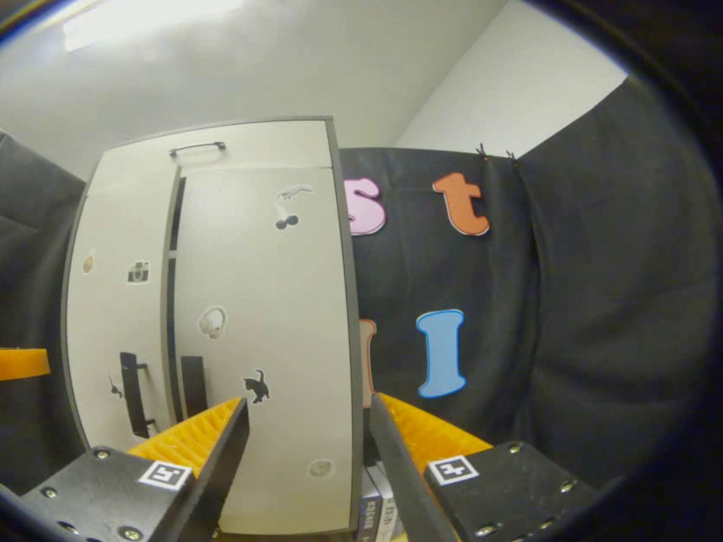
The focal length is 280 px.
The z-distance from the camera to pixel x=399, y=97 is 163.6 cm.
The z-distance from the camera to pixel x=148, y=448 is 6.3 cm.
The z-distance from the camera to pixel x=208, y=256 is 37.1 cm.
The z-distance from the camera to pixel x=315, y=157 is 44.8 cm.
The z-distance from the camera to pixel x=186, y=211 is 37.5 cm.
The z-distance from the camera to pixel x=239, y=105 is 139.8 cm.
